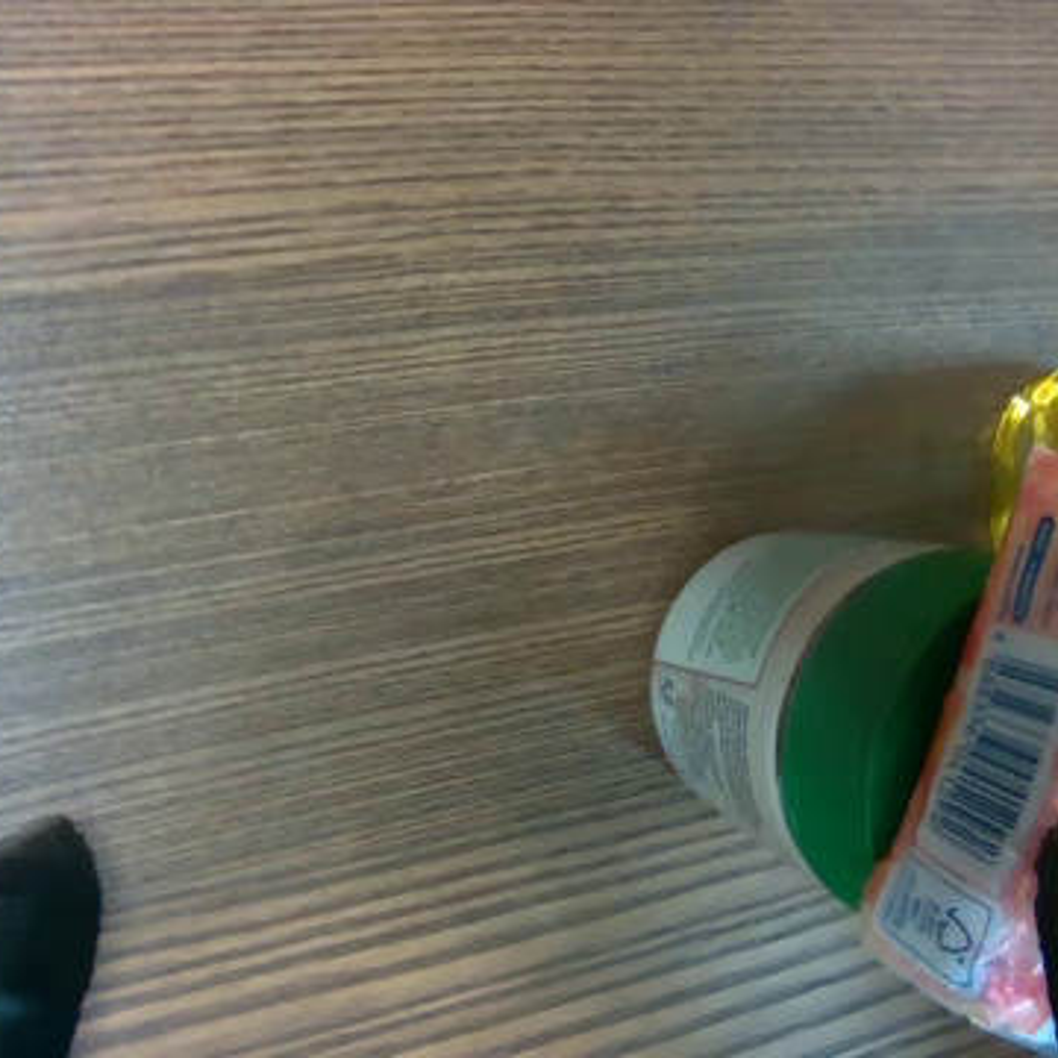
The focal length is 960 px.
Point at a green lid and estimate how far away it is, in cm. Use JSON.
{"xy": [877, 671], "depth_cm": 14.2}
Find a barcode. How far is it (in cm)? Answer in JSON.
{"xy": [994, 774], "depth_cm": 12.1}
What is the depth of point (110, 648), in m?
0.183
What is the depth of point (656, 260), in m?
0.212
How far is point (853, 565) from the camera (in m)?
0.167
